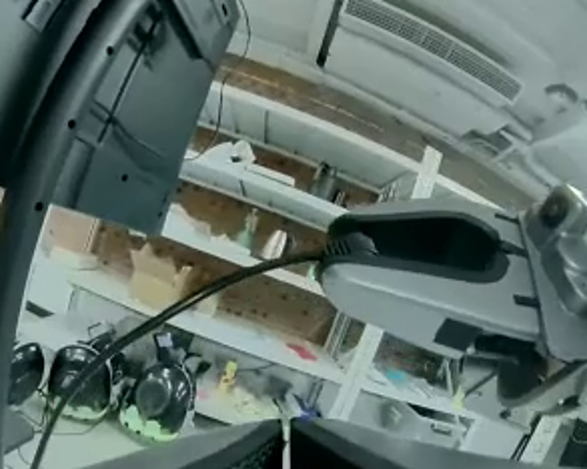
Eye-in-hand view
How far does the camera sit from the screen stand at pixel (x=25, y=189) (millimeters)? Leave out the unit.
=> 251
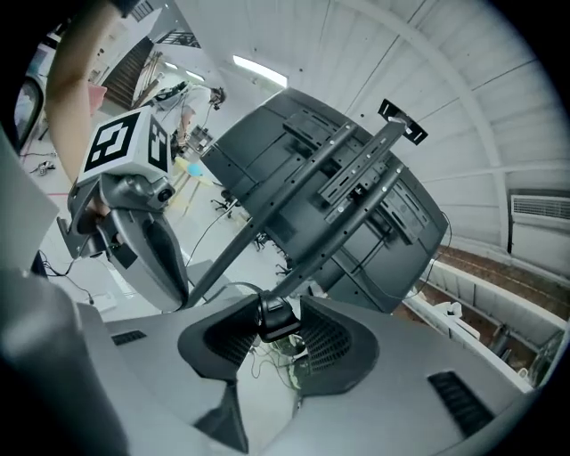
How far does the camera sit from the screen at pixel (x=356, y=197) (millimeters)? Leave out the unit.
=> 442
